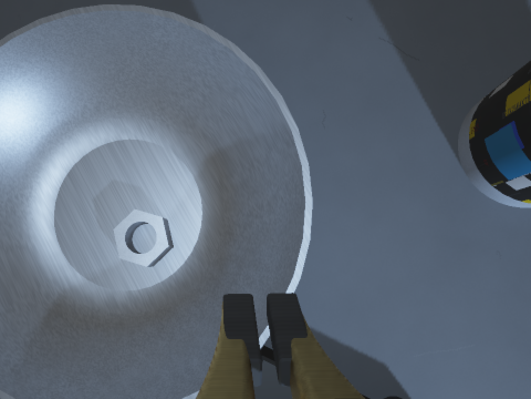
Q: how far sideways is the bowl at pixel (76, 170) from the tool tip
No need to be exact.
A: 9 centimetres left, more or less.
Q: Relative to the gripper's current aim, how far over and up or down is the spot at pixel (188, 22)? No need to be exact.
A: 2 centimetres left and 7 centimetres up in the end effector's frame.
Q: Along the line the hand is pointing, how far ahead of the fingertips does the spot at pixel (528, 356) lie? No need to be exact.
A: That'd be 9 centimetres.
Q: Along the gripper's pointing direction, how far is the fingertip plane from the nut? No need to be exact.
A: That'd be 12 centimetres.
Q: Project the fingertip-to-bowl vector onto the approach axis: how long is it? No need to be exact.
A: The bowl: 15 centimetres.
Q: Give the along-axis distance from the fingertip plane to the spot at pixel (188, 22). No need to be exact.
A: Something like 13 centimetres.
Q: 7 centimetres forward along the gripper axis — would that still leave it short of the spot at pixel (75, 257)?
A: Yes
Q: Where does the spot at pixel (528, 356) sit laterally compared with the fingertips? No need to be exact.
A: Something like 14 centimetres right.
